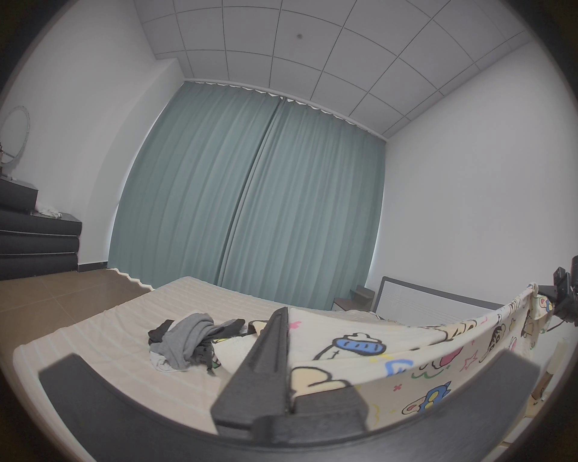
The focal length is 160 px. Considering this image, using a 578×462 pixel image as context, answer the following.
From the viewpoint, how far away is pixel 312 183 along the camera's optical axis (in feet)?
5.738

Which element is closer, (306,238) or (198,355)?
(198,355)

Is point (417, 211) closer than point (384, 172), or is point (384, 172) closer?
point (417, 211)

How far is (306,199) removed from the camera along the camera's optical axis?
1.723 metres

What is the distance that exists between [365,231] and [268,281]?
131.9 centimetres

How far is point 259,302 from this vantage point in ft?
4.009

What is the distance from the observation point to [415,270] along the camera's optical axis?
1.164 metres

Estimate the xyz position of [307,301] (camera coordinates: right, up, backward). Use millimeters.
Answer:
(215, -796, -1664)

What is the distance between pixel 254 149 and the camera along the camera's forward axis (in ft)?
5.412

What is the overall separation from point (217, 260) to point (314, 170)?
1.482 m

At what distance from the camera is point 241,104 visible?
165.9 cm

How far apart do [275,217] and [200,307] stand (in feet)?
3.629

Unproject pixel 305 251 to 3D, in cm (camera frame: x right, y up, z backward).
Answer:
(18.8, -22.7, -168.8)

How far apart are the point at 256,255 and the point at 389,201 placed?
1767 millimetres

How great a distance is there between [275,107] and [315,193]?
4.276ft

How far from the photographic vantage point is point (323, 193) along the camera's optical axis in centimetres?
176.7

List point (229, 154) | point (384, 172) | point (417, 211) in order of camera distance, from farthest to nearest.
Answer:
point (384, 172) > point (229, 154) > point (417, 211)

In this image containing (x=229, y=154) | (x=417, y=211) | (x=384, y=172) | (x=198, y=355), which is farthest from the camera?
(x=384, y=172)

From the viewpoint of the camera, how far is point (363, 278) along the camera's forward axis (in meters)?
1.821

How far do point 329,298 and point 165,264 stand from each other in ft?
6.313

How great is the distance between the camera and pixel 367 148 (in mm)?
1950

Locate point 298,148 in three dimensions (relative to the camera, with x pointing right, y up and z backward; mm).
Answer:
(118, 995, -1749)

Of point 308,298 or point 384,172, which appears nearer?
point 308,298
